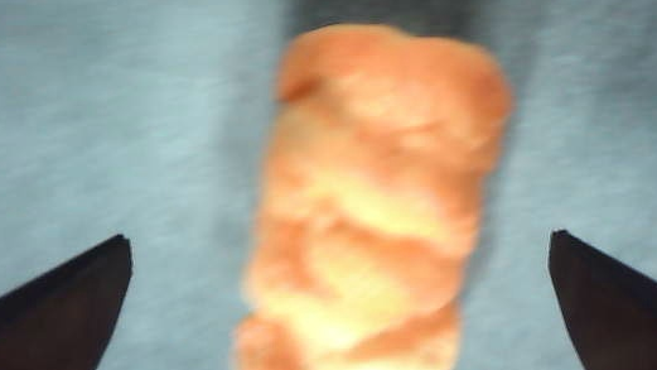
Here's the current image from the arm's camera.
[INFO] pre-approach end effector alignment for the bread at [367, 231]: Right 5 mm and up 1 mm
[INFO] TCP to the bread at [367, 231] along tool axis: 6 mm
